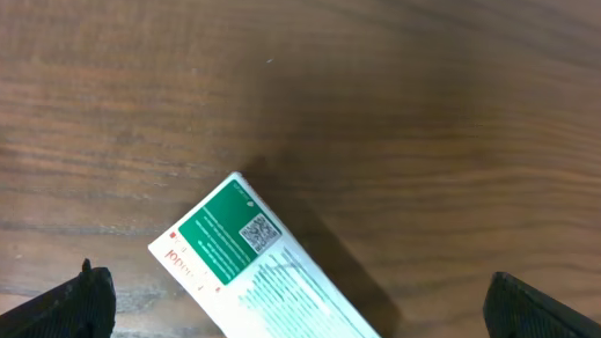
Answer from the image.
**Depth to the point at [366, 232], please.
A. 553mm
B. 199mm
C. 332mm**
B. 199mm

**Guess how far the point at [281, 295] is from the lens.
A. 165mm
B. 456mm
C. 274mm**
A. 165mm

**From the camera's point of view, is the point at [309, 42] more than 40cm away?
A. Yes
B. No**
B. No

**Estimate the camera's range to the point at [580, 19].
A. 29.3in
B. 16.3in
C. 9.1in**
C. 9.1in

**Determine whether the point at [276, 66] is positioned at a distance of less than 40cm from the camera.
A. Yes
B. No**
A. Yes

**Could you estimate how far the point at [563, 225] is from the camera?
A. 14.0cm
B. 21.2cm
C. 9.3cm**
B. 21.2cm

